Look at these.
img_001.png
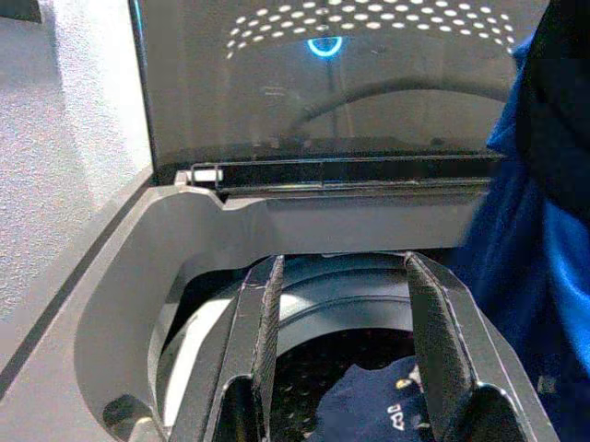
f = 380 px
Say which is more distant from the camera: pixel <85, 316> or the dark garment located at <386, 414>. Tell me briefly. It's the dark garment located at <386, 414>.
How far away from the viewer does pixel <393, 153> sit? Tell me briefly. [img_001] Roughly 38.0 cm.
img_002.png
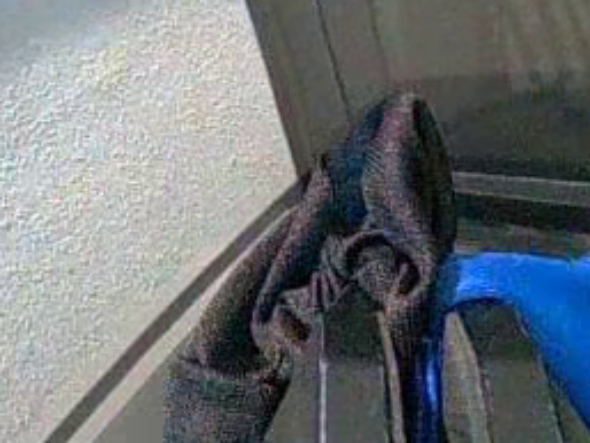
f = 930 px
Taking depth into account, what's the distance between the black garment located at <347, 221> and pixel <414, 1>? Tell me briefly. Straight line: 25.5 cm.
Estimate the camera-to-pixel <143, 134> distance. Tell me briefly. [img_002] I'd estimate 58.0 cm.
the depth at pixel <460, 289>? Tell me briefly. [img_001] It's about 8.4 cm away.
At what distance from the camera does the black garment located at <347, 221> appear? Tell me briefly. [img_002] The black garment located at <347, 221> sits about 11.7 cm away.
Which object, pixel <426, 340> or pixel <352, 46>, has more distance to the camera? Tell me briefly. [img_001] The farther one is pixel <352, 46>.
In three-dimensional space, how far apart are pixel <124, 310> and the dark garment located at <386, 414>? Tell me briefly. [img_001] Best guess: 23.3 cm.
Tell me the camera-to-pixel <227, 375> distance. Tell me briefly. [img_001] About 6.7 cm.
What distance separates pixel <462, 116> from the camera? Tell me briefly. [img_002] Roughly 37.2 cm from the viewpoint.
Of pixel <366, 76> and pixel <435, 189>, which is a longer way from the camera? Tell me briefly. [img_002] Pixel <366, 76> is further away.
